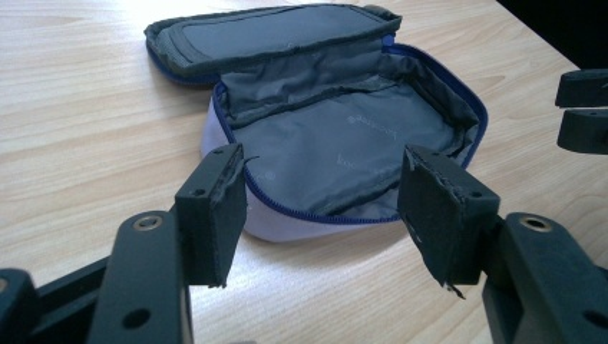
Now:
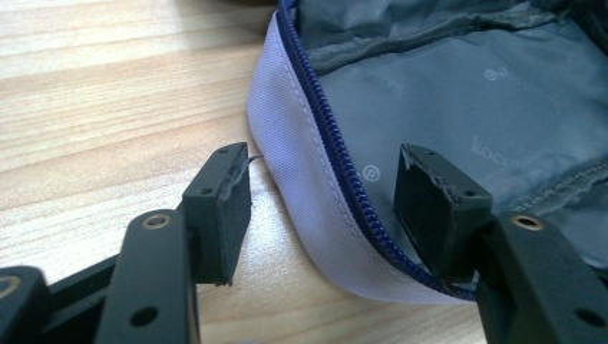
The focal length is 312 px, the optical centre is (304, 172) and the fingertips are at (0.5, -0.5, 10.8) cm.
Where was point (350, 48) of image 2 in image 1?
[261, 110]
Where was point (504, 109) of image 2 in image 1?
[359, 138]
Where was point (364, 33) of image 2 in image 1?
[271, 101]
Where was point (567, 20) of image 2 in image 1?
[404, 84]
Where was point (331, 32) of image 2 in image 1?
[250, 102]
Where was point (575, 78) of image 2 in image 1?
[406, 118]
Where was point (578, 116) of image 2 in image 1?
[408, 139]
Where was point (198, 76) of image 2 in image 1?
[171, 132]
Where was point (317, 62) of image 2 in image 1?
[241, 119]
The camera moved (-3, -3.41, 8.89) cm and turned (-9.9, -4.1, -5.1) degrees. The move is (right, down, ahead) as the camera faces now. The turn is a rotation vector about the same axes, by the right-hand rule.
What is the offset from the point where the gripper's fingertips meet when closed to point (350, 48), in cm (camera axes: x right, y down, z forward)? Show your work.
Match in image 1: (261, 110)
Lens distortion: small
Without the rotation = (261, 110) rotated by (9.9, 4.1, 5.1) degrees = (290, 49)
Disparity in x = 290 - 350 = -60 px
Pixels from centre = 290 - 304 = -14 px
Depth = (focal length · move right - pixels from centre · move ahead) / disparity = (312 · (-3) - (-14) · 8.89) / (-60) = (-936 - (-124.46)) / (-60) = -811.54 / (-60) = 13.5 cm
Right of the camera = (x - centre x) · depth / focal length = (350 - 304) · 13.5 / 312 = 2.0 cm
Down from the camera = (y - centre y) · depth / focal length = (48 - 172) · 13.5 / 312 = -5.4 cm
Offset = (right, down, depth) - fingertips = (2.0, -5.4, 13.5) - (0.5, -0.5, 10.8) = (1.5, -4.9, 2.7) cm
Between the fingers? no
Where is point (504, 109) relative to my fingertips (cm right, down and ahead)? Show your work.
Match in image 1: (359, 138)
Lens distortion: small
Without the rotation = (359, 138) rotated by (9.9, 4.1, 5.1) degrees = (390, 87)
Disparity in x = 390 - 504 = -114 px
Pixels from centre = 390 - 304 = 86 px
Depth = (focal length · move right - pixels from centre · move ahead) / disparity = (312 · (-3) - 86 · 8.89) / (-114) = (-936 - 764.54) / (-114) = -1700.54 / (-114) = 14.9 cm
Right of the camera = (x - centre x) · depth / focal length = (504 - 304) · 14.9 / 312 = 9.6 cm
Down from the camera = (y - centre y) · depth / focal length = (109 - 172) · 14.9 / 312 = -3.0 cm
Offset = (right, down, depth) - fingertips = (9.6, -3.0, 14.9) - (0.5, -0.5, 10.8) = (9.1, -2.5, 4.1) cm
Between the fingers? no
